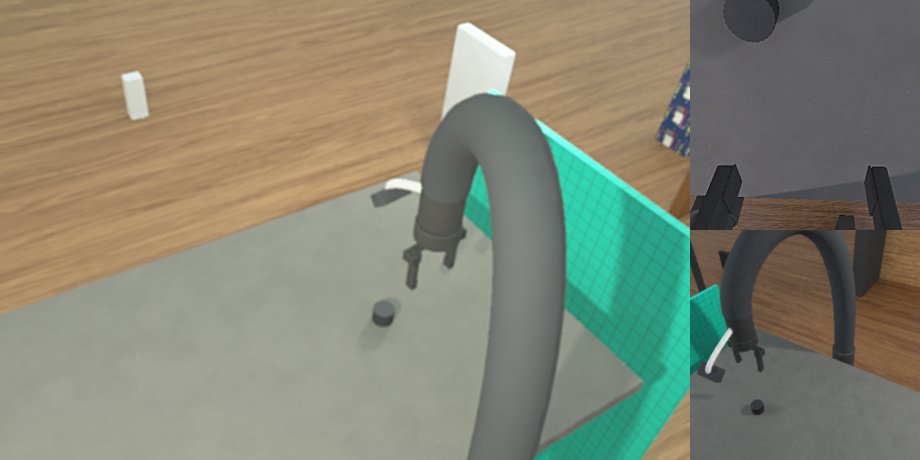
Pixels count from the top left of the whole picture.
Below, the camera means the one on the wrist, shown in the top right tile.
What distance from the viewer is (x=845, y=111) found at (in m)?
0.28

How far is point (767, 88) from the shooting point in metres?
0.26

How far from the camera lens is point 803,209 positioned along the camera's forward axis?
2118 mm

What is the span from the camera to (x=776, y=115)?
0.943ft

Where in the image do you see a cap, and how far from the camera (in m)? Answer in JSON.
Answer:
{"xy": [752, 11], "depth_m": 0.177}

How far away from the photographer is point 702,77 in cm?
25.4

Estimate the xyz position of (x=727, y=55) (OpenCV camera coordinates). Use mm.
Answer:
(-78, -60, 235)

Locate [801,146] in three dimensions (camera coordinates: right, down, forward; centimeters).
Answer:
(-0.5, 4.4, 32.6)

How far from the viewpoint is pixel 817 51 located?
0.747 ft

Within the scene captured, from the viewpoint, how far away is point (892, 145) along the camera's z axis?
32.0 centimetres

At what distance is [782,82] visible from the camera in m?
0.26
